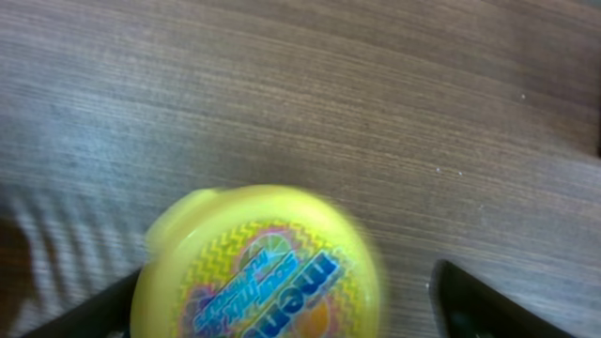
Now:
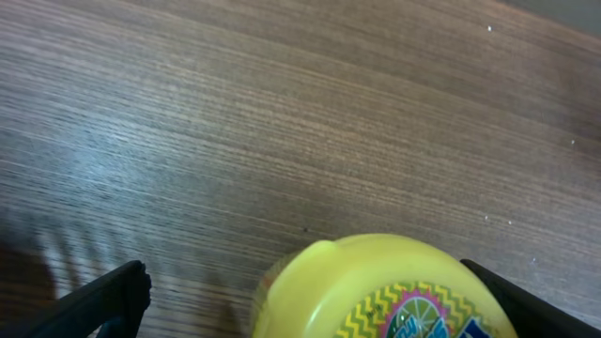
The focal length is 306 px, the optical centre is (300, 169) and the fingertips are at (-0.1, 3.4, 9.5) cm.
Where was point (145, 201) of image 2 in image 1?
[110, 167]
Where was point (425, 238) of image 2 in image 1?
[379, 190]
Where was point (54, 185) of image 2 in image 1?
[23, 156]
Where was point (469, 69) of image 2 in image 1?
[424, 30]
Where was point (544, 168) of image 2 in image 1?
[494, 122]
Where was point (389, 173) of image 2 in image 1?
[344, 131]
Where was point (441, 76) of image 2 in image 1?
[397, 37]
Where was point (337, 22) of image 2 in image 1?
out of view
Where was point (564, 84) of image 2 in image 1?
[518, 41]
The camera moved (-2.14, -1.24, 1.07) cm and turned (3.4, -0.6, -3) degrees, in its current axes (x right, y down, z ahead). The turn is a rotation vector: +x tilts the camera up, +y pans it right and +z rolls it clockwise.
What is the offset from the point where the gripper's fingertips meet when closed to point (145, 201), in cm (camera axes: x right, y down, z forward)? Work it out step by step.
Match in image 1: (110, 167)
Lens distortion: small
Corrected for the turn = (110, 167) rotated by (-3.4, 0.6, 3) degrees = (114, 175)
Parallax in x = 114 - 145 = -31 px
Pixels from centre = 114 - 300 = -186 px
Depth = (focal length * move right - pixels from centre * move ahead) / parallax = (306 * (-2.14) - (-186) * 1.07) / (-31) = (-654.84 - (-199.02)) / (-31) = -455.82 / (-31) = 14.7 cm
Right of the camera: about -7.6 cm
Down from the camera: about 1.5 cm
Offset = (right, down, depth) - fingertips = (-7.6, 1.5, 14.7) - (-0.1, 3.4, 9.5) = (-7.5, -1.9, 5.2) cm
Would closing now pinch that exact spot? no
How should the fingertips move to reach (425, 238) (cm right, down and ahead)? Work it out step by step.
Match in image 1: (379, 190)
Lens distortion: small
Corrected for the turn = (379, 190) rotated by (-3.4, 0.6, 3) degrees = (381, 213)
Parallax in x = 381 - 425 = -44 px
Pixels from centre = 381 - 300 = 81 px
Depth = (focal length * move right - pixels from centre * move ahead) / parallax = (306 * (-2.14) - 81 * 1.07) / (-44) = (-654.84 - 86.67) / (-44) = -741.51 / (-44) = 16.9 cm
Right of the camera = (x - centre x) * depth / focal length = (425 - 300) * 16.9 / 306 = 6.9 cm
Down from the camera = (y - centre y) * depth / focal length = (238 - 169) * 16.9 / 306 = 3.8 cm
Offset = (right, down, depth) - fingertips = (6.9, 3.8, 16.9) - (-0.1, 3.4, 9.5) = (7.0, 0.4, 7.4) cm
Would closing now pinch that exact spot? no
